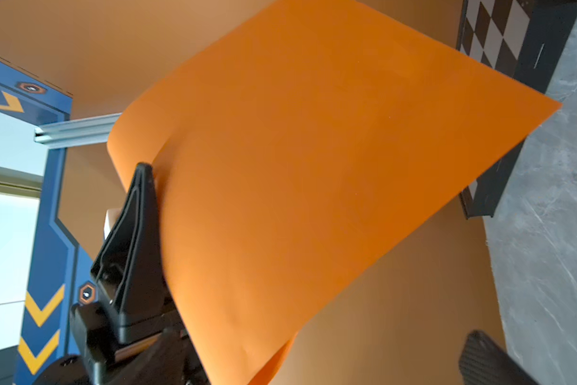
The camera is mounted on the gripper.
Vertical misalignment, gripper frame, to the black-and-grey checkered board at pixel (513, 36): how much and which way?
A) 5.7 centimeters down B) 5.7 centimeters up
B) 5.7 centimeters up
Can you confirm the black-and-grey checkered board at pixel (513, 36) lies to the right of the end effector?
A) Yes B) No
A) Yes
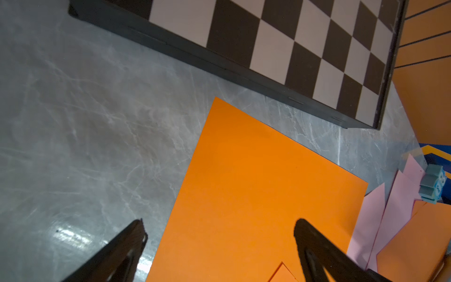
Vertical misalignment, gripper frame, to the black-and-grey chessboard at pixel (293, 49): how much and which way?
A) 9.1 centimeters down B) 9.1 centimeters up
B) 9.1 centimeters up
Can you confirm the black-and-grey chessboard at pixel (293, 49) lies to the right of the end effector?
A) Yes B) No
A) Yes
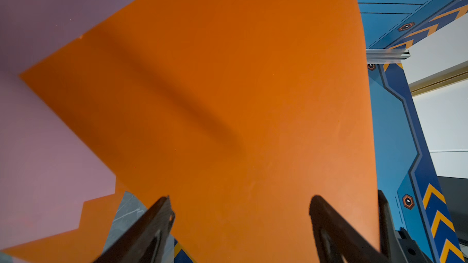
Vertical misalignment, gripper frame, to the raised orange sheet at pixel (228, 90): how much and which way?
A) 3.4 centimeters up B) 3.4 centimeters down
A) 3.4 centimeters up
Can you confirm the raised orange sheet at pixel (228, 90) lies to the right of the end effector?
A) No B) Yes
A) No
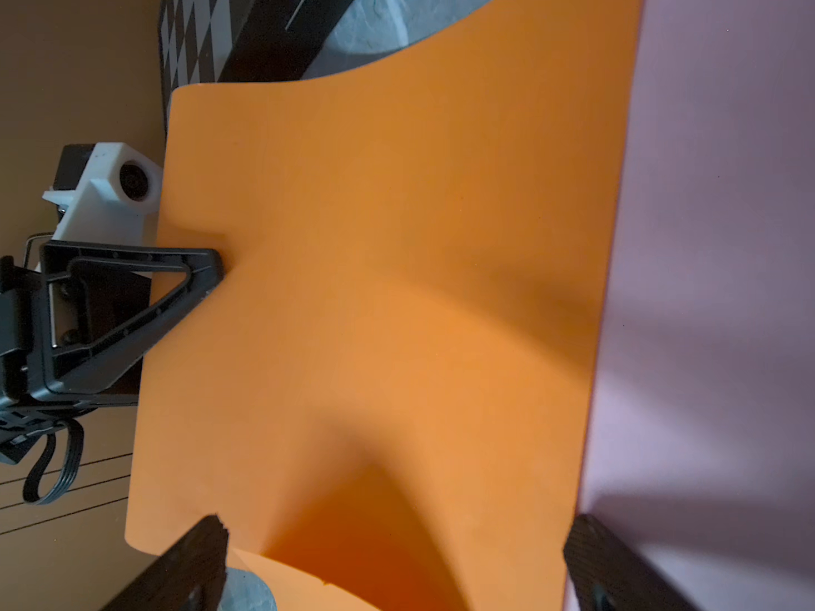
Vertical misalignment, gripper frame, to the curled orange paper at pixel (396, 284): how much and which way?
A) 3.7 centimeters up B) 3.7 centimeters down
A) 3.7 centimeters up
Can you confirm the pink paper at pixel (771, 344) lies to the right of the end effector?
A) Yes B) No
A) Yes
